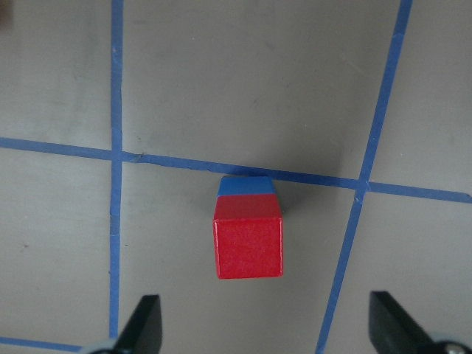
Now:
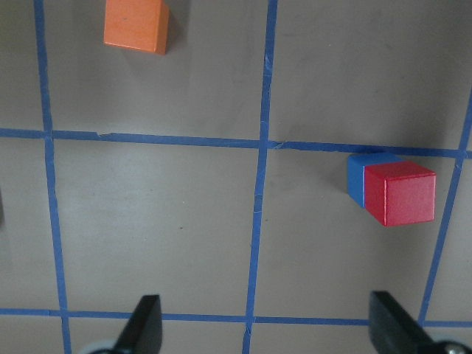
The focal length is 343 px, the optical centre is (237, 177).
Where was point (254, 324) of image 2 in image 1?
out of view
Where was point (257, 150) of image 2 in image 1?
[109, 162]
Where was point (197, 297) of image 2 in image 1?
[51, 323]
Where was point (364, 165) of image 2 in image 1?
[220, 195]
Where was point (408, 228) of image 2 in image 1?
[297, 267]
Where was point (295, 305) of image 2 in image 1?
[165, 342]
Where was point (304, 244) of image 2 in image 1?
[173, 275]
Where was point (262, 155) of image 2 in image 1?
[116, 169]
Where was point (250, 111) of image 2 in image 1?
[97, 114]
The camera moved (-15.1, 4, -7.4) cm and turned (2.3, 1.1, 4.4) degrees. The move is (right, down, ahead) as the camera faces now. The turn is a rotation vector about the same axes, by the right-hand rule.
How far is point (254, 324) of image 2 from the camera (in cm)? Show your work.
In image 1: out of view, so can't triangulate
Depth ≈ 46.2 cm
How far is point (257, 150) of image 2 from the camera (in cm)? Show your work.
In image 1: (109, 162)
Lens distortion: small
Without the rotation = (109, 162) rotated by (-2.3, -1.1, -4.4) degrees = (101, 186)
Parallax in x = 101 - 257 = -156 px
Pixels from centre = 101 - 237 = -136 px
Depth = (focal length × move right - pixels from centre × move ahead) / parallax = (343 × (-15.1) - (-136) × (-7.4)) / (-156) = (-5179.3 - 1006.4) / (-156) = -6185.7 / (-156) = 39.7 cm
